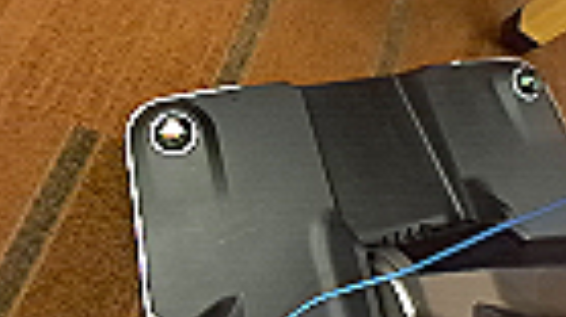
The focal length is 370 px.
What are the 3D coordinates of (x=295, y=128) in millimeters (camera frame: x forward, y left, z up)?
(470, -16, 39)

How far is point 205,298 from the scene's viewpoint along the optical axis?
0.403 meters

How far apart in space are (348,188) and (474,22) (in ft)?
2.475

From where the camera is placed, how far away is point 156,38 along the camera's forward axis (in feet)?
2.497

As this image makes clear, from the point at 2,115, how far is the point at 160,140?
43.0 cm

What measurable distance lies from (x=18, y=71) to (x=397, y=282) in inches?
29.14

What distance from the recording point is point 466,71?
1.807 ft

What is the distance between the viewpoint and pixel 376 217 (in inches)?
18.60

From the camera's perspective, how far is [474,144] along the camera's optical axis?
0.515 metres

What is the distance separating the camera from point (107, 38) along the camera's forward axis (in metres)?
0.741

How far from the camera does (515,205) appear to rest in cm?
49.7

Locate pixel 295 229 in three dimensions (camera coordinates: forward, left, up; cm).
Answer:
(42.9, -1.4, -8.3)

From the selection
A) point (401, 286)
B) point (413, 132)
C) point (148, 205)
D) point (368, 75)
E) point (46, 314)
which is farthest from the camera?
point (368, 75)

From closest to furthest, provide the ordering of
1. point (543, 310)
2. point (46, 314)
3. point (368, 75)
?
point (543, 310) → point (46, 314) → point (368, 75)

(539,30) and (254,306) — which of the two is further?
(539,30)

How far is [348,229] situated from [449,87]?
27.5 centimetres

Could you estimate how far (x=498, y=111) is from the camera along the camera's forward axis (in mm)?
539

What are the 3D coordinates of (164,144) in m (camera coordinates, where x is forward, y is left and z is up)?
(0.439, 0.138, 0.017)

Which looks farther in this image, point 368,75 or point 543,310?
point 368,75

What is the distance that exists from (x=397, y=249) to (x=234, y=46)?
563 millimetres

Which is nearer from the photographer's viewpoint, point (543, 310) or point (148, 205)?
point (543, 310)

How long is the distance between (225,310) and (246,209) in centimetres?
32.1

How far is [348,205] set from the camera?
0.474m
